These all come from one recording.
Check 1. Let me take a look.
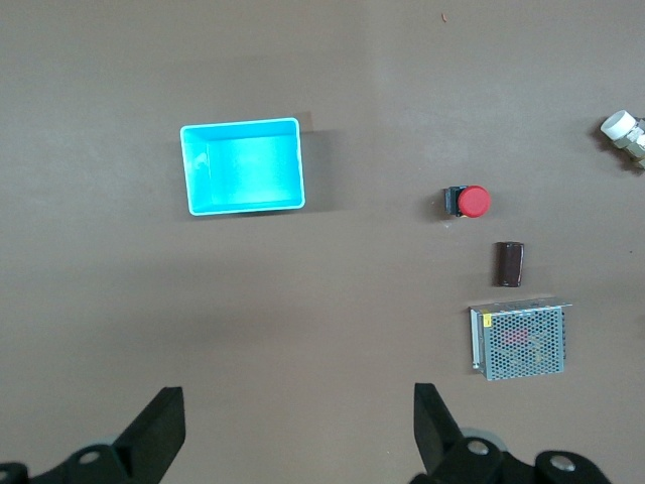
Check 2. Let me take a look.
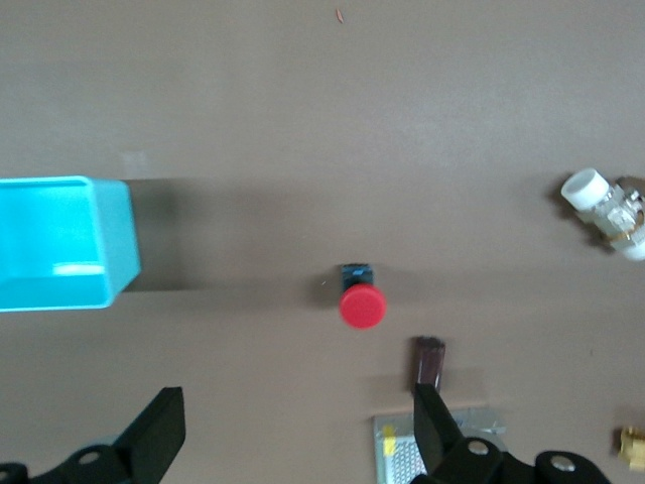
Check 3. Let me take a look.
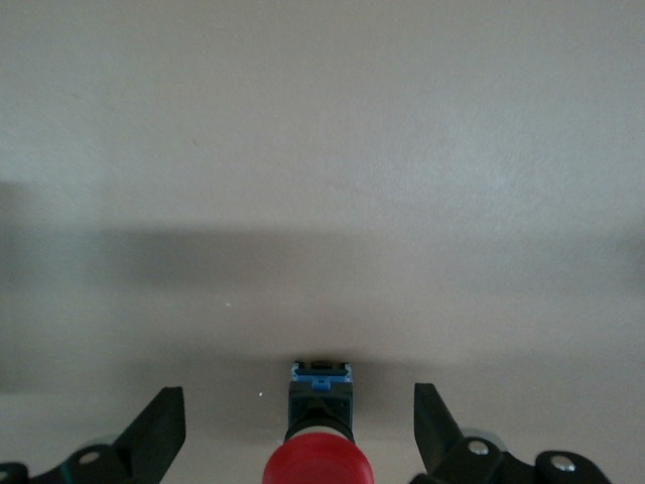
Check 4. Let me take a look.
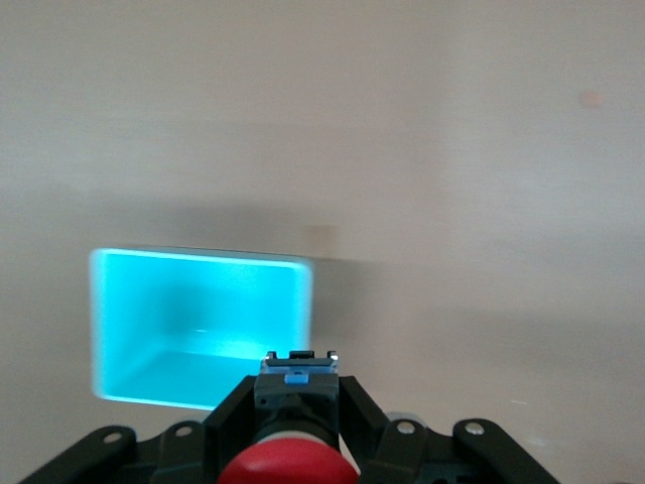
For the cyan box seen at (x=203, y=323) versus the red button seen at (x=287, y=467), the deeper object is the cyan box.
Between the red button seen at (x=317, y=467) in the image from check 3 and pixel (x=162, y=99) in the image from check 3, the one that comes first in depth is the red button seen at (x=317, y=467) in the image from check 3.
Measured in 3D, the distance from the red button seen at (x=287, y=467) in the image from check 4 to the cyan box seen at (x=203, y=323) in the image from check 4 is 260 mm.
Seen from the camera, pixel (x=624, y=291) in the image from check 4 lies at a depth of 308 mm.
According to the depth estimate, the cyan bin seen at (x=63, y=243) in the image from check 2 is 382 mm from the camera.
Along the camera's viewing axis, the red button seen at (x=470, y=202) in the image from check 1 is 475 mm out.
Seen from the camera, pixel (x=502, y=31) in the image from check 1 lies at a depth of 518 mm.
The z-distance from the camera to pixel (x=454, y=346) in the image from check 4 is 324 mm.
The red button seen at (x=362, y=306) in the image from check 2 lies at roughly 322 mm from the camera.
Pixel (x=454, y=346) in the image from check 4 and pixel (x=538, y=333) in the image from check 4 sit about 69 mm from each other.
